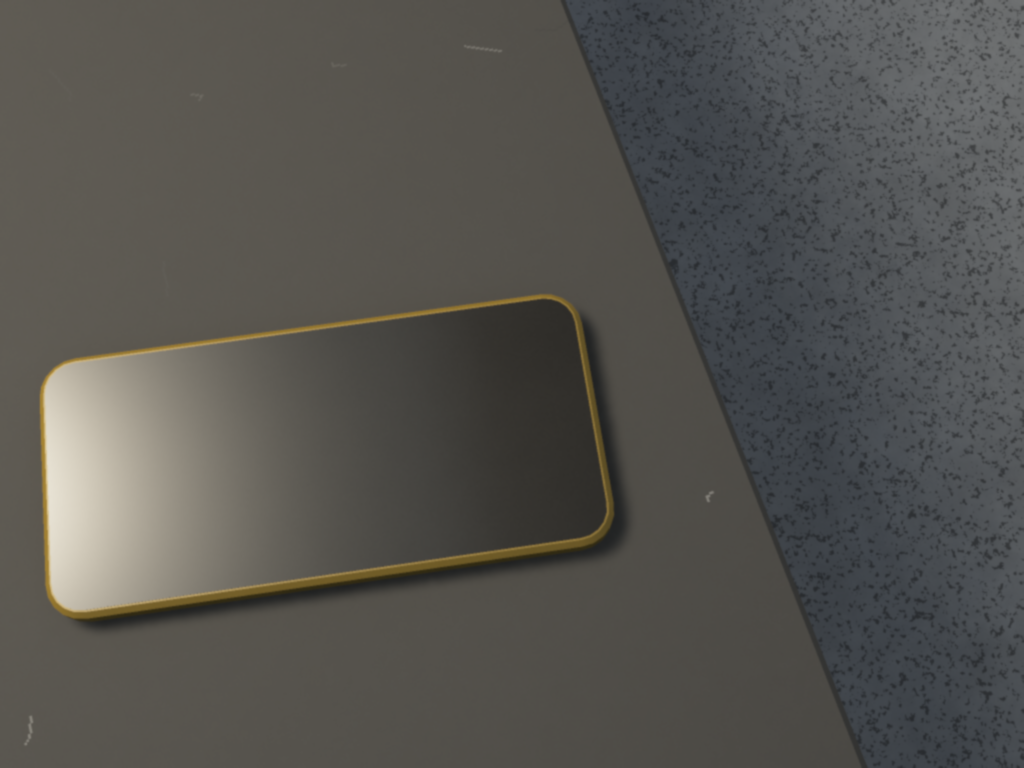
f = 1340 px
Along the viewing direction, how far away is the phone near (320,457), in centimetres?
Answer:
about 36.4 cm
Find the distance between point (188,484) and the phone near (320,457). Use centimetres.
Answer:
about 3.6 cm
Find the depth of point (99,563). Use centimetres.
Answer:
about 35.4 cm
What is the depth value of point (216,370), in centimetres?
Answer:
about 37.2 cm
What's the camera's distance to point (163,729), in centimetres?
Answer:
about 34.8 cm
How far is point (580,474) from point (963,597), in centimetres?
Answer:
about 68.8 cm
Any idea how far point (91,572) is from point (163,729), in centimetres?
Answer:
about 4.5 cm
